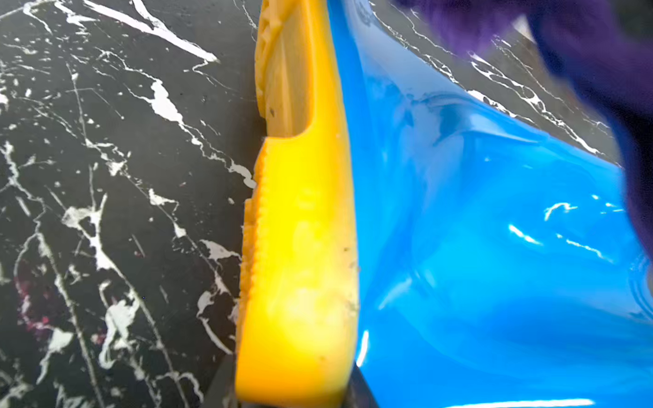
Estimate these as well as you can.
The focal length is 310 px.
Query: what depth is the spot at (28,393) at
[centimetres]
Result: 8.5 cm or so.
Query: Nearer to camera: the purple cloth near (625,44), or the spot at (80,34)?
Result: Closer: the purple cloth near (625,44)
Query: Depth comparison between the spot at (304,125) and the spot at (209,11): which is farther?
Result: The spot at (209,11) is more distant.
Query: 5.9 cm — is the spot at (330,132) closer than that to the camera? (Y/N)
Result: N.
